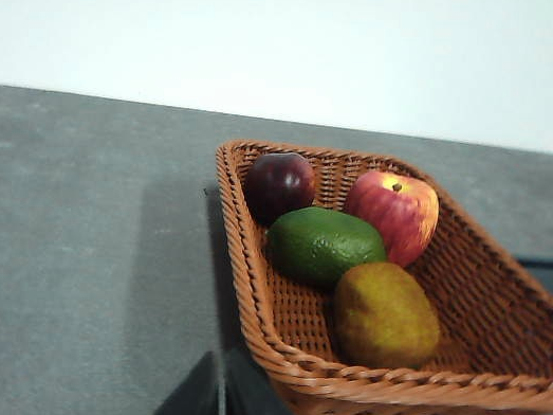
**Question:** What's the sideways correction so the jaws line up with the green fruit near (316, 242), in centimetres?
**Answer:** Right: 6.2 cm

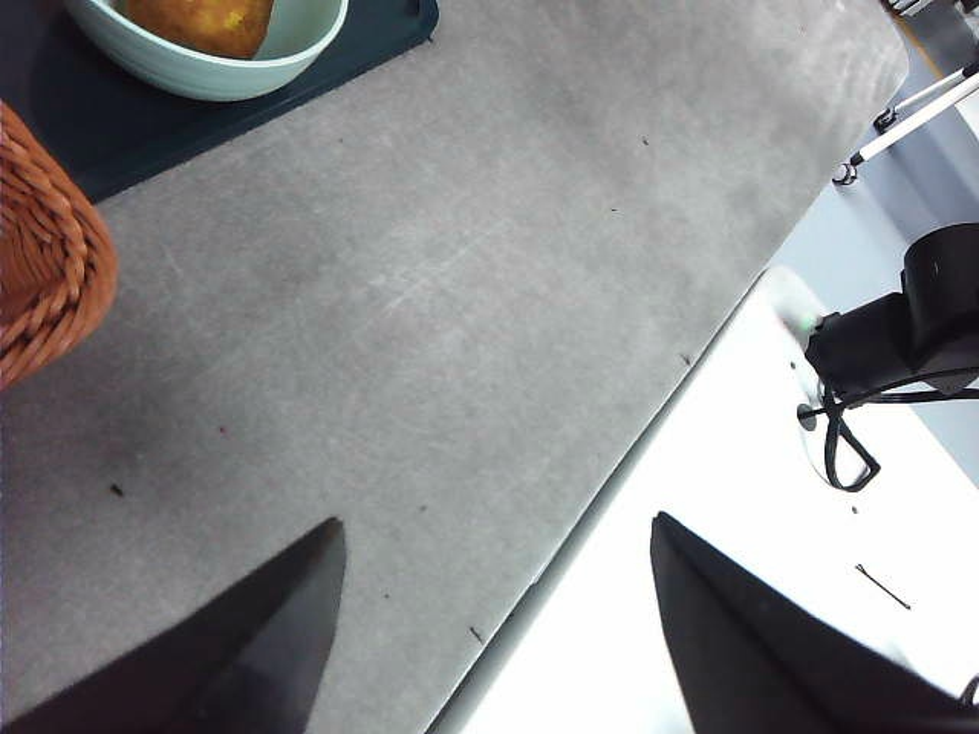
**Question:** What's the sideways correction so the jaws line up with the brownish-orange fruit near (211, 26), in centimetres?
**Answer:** Left: 12.1 cm

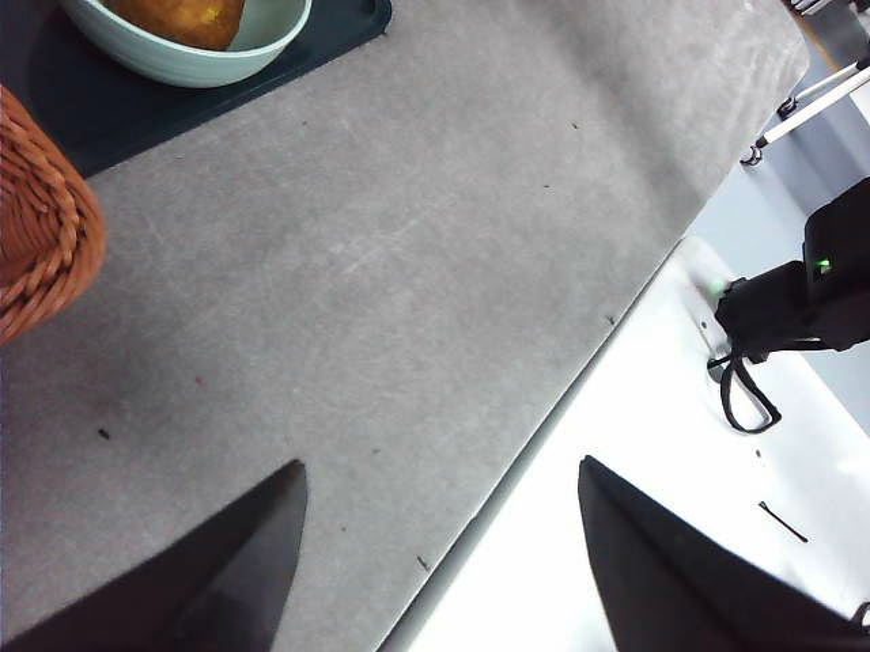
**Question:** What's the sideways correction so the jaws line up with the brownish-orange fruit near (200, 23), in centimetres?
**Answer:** Left: 11.6 cm

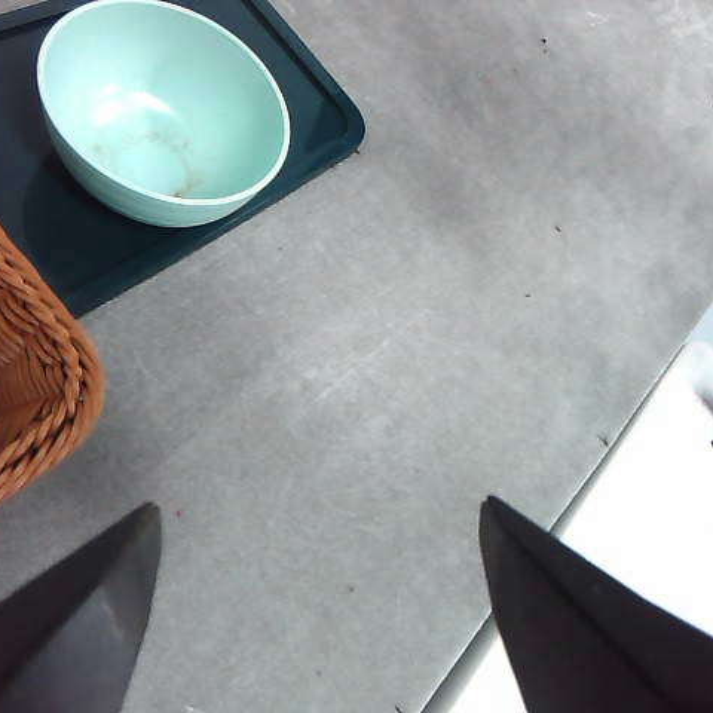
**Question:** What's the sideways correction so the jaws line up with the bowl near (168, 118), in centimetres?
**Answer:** Left: 9.0 cm

